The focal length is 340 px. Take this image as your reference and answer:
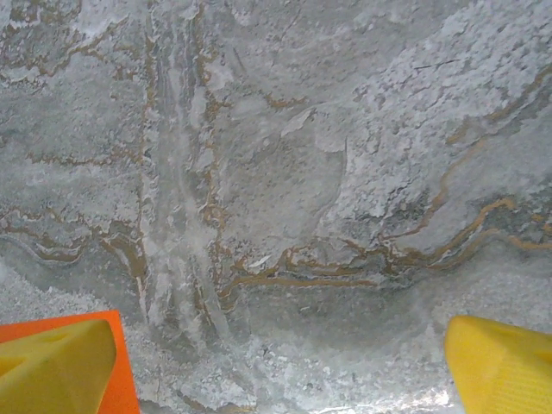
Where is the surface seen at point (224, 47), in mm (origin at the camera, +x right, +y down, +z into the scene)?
(-22, -67, 140)

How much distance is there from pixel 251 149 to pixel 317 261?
0.053 m

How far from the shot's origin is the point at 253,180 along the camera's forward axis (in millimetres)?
139

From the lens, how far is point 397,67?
120 mm

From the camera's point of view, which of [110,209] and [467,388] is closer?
[467,388]

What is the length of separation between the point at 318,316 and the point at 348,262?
25 millimetres

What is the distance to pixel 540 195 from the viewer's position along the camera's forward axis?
108 millimetres

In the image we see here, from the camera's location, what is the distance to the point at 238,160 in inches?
5.55

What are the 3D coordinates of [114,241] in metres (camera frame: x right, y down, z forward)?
(-0.080, 0.017, 0.164)

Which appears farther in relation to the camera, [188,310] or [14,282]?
[14,282]

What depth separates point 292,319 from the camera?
137 millimetres

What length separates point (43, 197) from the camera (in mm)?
177

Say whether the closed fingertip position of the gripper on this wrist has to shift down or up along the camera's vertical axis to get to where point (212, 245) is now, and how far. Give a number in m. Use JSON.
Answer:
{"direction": "up", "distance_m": 0.019}

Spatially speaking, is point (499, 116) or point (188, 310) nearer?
point (499, 116)

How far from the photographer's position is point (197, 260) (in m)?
0.150

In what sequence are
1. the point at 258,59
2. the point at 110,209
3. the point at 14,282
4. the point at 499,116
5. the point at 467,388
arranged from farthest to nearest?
the point at 14,282 > the point at 110,209 > the point at 258,59 > the point at 499,116 > the point at 467,388

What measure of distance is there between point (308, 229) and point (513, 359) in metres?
0.077

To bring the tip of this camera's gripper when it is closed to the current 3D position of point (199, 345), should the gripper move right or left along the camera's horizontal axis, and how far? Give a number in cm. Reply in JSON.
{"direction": "left", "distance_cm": 3.6}

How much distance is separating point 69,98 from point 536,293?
0.707ft

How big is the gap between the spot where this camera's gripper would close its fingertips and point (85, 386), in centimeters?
5.0

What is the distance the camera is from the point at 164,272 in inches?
6.13

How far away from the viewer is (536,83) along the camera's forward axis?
0.352 ft

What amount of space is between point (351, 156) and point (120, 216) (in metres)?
0.112

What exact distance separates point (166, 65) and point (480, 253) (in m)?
0.147

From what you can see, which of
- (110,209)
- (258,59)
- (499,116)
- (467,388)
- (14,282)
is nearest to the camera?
(467,388)

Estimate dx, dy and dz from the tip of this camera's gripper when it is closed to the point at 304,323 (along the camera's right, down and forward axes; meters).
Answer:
(0.010, 0.011, 0.042)

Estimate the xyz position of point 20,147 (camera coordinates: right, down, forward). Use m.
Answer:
(-0.139, -0.033, 0.180)
